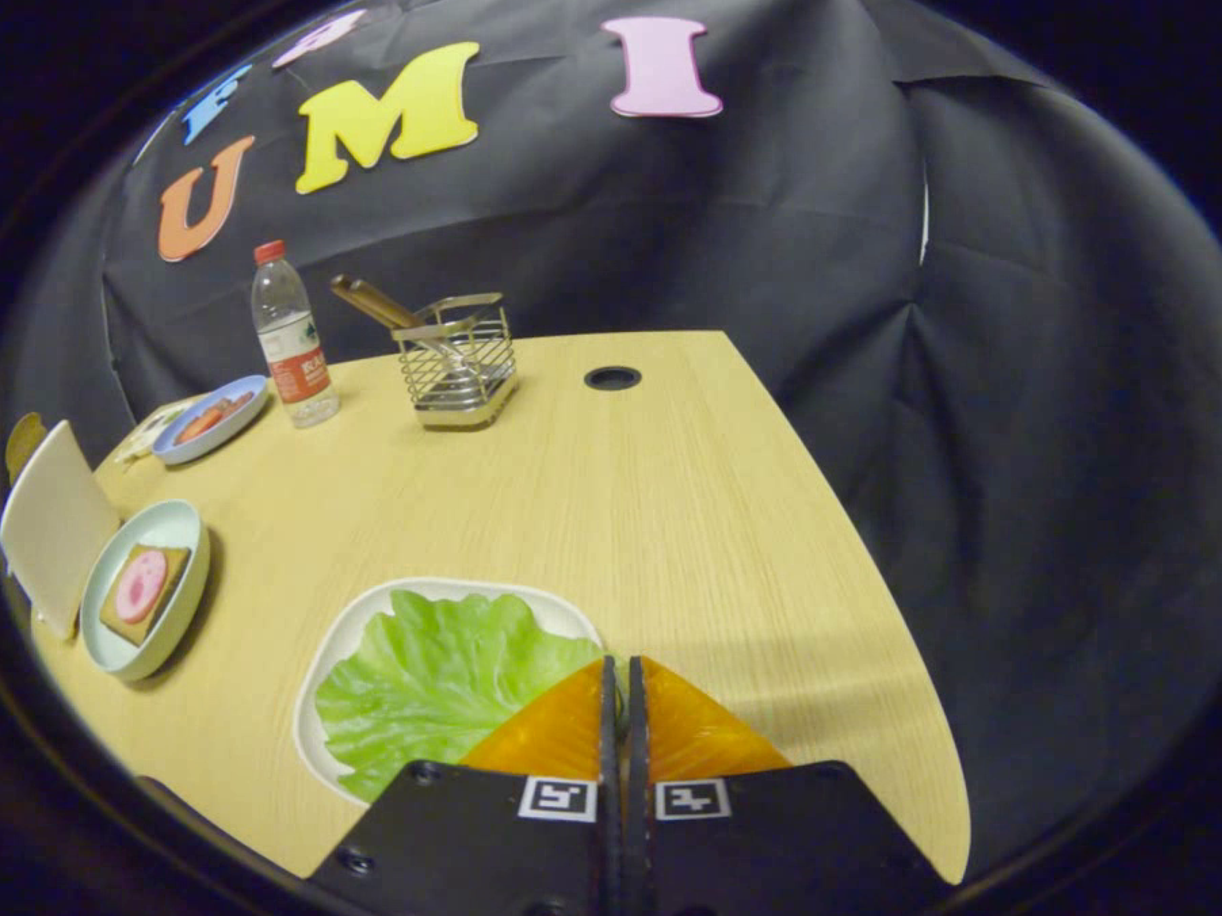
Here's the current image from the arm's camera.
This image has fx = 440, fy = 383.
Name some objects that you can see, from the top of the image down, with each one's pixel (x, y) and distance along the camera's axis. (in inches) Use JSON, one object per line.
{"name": "plastic water bottle", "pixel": [289, 340], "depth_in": 12.2}
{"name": "white plate", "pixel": [553, 614], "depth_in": 7.5}
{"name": "green lettuce leaf", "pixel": [426, 679], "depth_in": 6.0}

